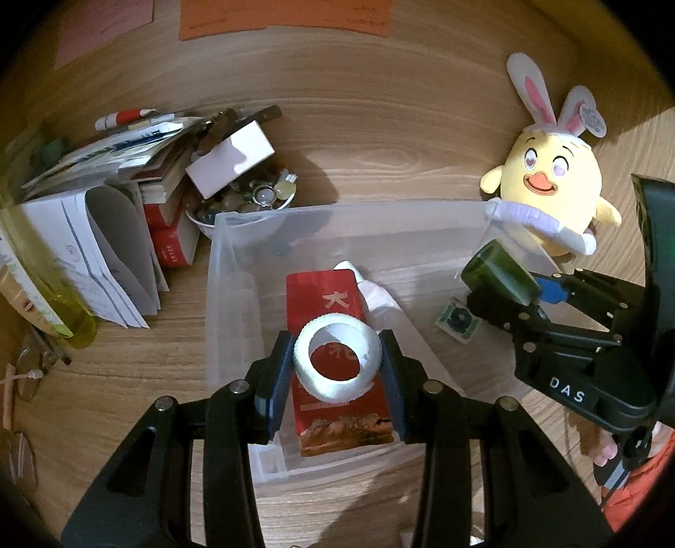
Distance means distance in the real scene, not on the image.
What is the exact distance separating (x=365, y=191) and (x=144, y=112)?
0.280m

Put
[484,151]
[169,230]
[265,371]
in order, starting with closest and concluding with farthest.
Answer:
[265,371]
[169,230]
[484,151]

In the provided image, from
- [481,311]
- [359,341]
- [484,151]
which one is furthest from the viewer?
[484,151]

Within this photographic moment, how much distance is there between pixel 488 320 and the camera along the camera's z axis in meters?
0.144

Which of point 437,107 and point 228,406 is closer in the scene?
point 228,406

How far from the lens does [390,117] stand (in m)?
0.254

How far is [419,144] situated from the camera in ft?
0.935

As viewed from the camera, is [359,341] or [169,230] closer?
[359,341]

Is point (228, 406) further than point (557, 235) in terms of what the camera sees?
No

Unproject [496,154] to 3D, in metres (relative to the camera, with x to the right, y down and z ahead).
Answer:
(0.239, -0.179, 0.307)

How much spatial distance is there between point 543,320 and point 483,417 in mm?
82

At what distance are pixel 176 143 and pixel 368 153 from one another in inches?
8.29

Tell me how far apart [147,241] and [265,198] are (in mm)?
110

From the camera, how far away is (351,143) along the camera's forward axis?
0.890 feet

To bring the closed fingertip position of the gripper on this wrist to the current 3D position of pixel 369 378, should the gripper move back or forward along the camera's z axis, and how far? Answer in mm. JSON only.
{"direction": "back", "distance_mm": 26}

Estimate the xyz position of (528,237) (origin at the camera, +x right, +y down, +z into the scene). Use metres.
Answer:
(0.176, -0.032, 0.190)

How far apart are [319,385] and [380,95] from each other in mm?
279

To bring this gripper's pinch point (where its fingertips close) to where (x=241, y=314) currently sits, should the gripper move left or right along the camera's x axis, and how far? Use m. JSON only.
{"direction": "left", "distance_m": 0.068}

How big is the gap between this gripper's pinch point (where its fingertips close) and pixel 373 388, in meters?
0.040

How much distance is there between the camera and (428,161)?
12.04 inches

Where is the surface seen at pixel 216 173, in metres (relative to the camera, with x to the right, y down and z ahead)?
(-0.100, -0.082, 0.187)

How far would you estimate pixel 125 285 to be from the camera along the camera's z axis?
5.55 inches

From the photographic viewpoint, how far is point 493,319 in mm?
138

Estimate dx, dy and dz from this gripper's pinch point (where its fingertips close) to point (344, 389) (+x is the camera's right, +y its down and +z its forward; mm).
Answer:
(3, 15, -28)

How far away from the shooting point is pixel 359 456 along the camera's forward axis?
0.441ft

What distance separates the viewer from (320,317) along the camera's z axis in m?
0.116

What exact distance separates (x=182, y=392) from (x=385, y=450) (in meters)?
0.147
